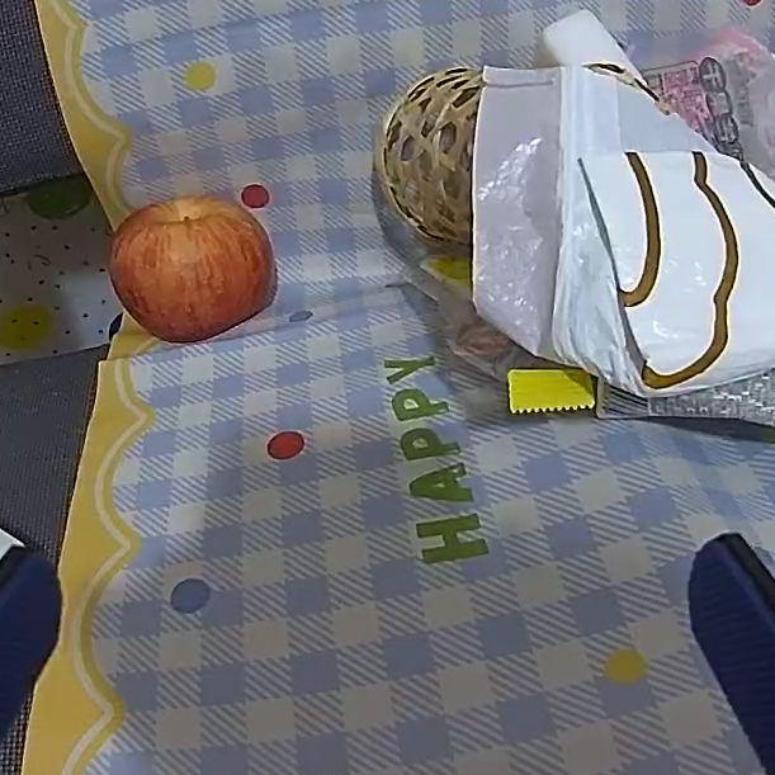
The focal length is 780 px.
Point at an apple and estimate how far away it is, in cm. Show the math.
Location: (193, 268)
Edge pixels: (113, 285), (273, 252)
Size in the image = sqrt((273 - 113)^2 + (285 - 252)^2) = 163 px
Real size: about 8.1 cm
Depth = focal length * real size / size in the image = 780 * 8.1 / 163 = 38.8 cm
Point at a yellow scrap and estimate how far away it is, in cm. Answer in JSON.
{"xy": [552, 392], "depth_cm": 22.7}
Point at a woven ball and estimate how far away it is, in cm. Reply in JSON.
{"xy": [428, 150], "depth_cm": 32.3}
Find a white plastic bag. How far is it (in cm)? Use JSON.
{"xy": [656, 255], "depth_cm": 21.4}
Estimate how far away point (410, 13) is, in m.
0.346
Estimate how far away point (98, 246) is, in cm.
56.9
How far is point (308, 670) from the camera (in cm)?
23.5
